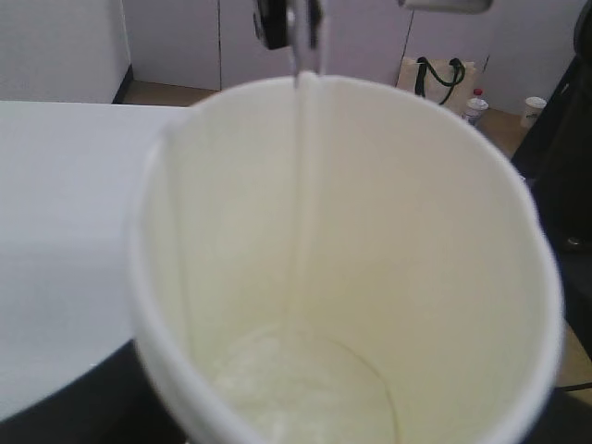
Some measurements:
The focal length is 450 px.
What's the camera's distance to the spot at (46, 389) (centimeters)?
22.3
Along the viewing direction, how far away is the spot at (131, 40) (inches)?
69.2
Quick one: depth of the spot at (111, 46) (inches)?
61.2
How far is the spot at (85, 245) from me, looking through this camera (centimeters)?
30.0
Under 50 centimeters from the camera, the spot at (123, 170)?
Yes
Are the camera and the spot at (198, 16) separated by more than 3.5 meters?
No
